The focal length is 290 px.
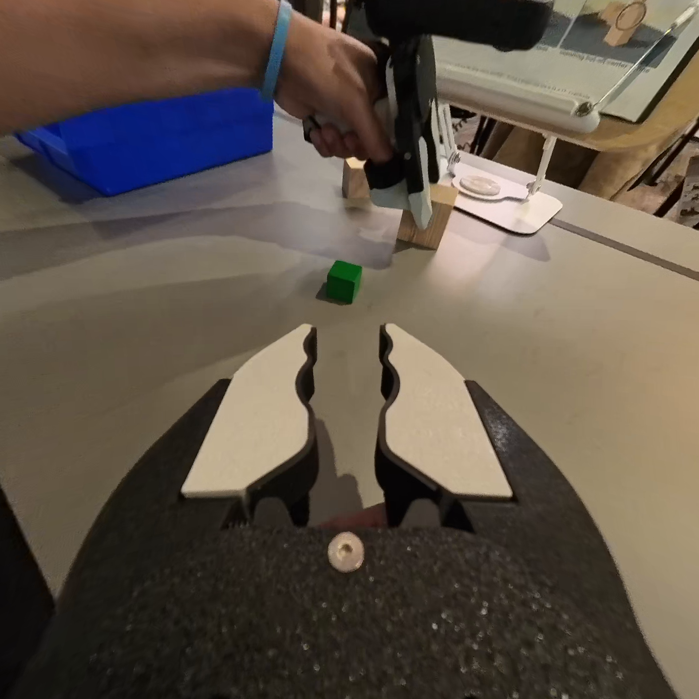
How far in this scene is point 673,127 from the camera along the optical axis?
25.5cm

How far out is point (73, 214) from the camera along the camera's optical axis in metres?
0.32

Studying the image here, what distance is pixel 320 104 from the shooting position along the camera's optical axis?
24.3cm

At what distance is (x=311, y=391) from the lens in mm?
108

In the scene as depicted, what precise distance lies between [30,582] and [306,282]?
248 mm

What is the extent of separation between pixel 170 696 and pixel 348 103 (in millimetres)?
312

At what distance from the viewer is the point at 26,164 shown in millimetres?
379

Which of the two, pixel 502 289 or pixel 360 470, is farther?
pixel 502 289

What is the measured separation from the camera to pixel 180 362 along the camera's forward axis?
0.690ft

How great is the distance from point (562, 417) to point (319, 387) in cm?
17.6

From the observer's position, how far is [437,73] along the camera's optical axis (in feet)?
1.07

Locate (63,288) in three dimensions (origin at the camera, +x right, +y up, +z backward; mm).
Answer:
(-240, 51, -246)

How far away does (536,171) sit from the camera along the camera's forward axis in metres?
1.38

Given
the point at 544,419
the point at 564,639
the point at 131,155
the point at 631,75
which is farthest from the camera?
the point at 131,155

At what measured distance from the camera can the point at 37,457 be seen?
162 mm

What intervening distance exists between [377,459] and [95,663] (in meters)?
0.06

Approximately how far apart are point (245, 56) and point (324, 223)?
0.525 feet

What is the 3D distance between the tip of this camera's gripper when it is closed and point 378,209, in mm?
310

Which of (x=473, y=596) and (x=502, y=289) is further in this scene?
(x=502, y=289)

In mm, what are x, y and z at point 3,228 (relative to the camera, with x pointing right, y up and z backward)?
(-340, 119, -289)

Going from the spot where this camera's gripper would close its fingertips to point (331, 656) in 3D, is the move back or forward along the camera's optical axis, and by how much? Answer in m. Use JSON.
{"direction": "back", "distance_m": 0.104}

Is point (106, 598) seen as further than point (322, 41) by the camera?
No

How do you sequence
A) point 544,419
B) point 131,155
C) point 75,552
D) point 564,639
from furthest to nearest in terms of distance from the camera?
point 131,155, point 544,419, point 75,552, point 564,639

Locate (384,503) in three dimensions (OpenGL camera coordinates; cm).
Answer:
(2.0, -8.6, -16.3)

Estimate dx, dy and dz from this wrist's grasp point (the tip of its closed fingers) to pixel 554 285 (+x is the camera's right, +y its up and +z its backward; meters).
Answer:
(0.223, 0.060, -0.175)

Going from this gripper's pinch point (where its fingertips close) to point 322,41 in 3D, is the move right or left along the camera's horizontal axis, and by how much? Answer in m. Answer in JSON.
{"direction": "left", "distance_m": 0.020}

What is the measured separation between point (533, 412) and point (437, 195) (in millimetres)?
242
